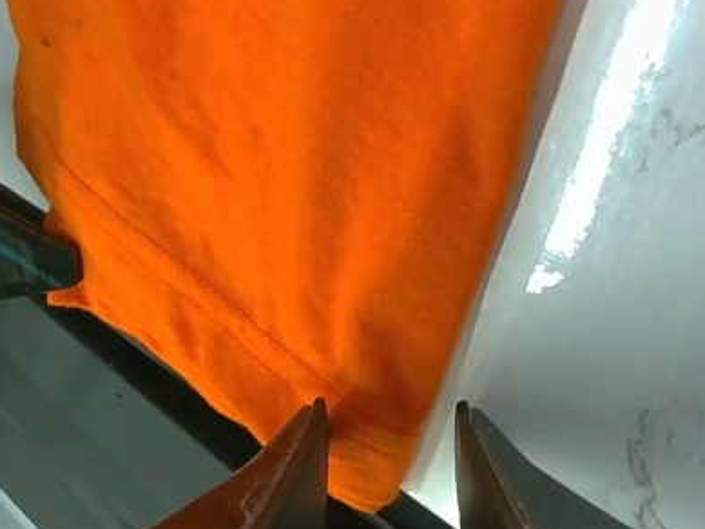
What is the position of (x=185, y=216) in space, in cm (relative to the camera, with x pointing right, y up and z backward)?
(-4.0, 1.1, -17.7)

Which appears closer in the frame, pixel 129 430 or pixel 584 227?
pixel 584 227

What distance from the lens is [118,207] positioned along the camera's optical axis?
7.48 inches

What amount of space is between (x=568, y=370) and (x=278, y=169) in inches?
2.86

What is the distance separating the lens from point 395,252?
0.453 feet

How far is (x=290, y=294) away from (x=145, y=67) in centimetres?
6.3

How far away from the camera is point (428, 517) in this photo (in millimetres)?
165

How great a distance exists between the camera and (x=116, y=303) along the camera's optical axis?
0.204 meters

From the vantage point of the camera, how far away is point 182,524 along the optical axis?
0.086 m

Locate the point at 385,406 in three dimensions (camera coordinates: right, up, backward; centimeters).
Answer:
(0.7, -3.1, -15.0)

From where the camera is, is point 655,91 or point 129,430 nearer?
point 655,91

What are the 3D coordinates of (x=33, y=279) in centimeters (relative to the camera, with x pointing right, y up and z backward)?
(-9.2, -0.5, -21.1)

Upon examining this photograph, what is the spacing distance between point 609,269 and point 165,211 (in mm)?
110

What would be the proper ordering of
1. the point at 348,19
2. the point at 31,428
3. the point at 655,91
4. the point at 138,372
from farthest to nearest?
the point at 31,428 > the point at 138,372 > the point at 348,19 > the point at 655,91

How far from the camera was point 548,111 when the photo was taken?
12.2 centimetres

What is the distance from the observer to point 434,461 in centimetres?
15.8

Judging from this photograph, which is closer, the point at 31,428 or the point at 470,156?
the point at 470,156

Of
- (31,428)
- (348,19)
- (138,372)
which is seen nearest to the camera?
(348,19)

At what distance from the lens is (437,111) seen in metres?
0.127

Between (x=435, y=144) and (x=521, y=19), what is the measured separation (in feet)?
0.083

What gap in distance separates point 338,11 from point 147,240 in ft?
0.270

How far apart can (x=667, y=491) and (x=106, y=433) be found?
0.194m

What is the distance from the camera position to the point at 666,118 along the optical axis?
11.0 centimetres
